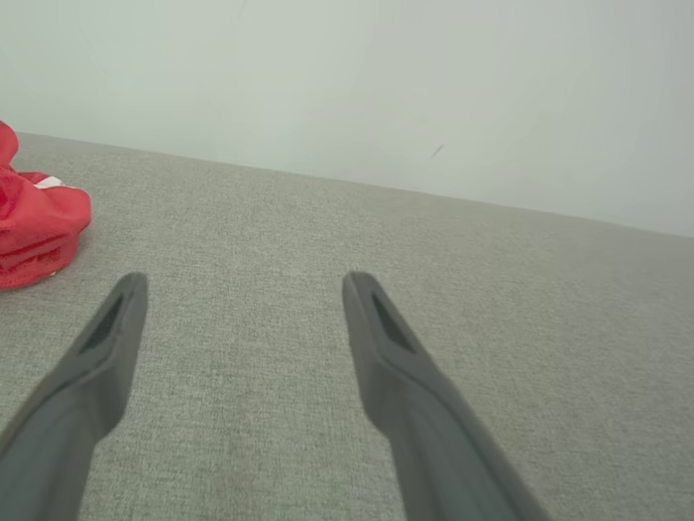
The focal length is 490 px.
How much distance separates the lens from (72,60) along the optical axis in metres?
0.51

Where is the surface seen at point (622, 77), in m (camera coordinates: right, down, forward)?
(0.323, -0.218, 0.655)

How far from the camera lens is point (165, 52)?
1.742 feet

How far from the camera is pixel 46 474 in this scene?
0.06 metres

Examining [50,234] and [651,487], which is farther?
[651,487]

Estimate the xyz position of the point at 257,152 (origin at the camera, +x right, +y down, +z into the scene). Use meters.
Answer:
(-0.114, -0.139, 0.613)

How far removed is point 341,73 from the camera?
1.922 feet

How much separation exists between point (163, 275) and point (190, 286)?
0.061ft

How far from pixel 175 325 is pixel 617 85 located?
635 mm

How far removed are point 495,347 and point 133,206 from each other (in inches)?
9.73

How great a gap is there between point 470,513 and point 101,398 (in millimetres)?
58

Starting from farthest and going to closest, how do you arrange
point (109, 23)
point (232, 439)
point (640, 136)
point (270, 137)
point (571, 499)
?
point (640, 136) > point (270, 137) > point (109, 23) > point (571, 499) > point (232, 439)

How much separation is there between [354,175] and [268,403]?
476 mm

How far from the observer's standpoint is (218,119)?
582mm

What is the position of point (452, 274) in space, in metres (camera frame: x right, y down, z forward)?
(0.069, 0.010, 0.349)

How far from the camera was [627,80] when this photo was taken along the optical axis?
65.8 cm

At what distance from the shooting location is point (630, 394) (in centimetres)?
29.5

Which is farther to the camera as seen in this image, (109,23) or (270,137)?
(270,137)

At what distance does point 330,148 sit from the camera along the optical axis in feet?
2.07

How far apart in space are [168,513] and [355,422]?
3.57 inches

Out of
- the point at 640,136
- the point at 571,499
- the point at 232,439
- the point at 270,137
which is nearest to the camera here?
the point at 232,439

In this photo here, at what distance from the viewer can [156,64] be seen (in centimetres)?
53.5
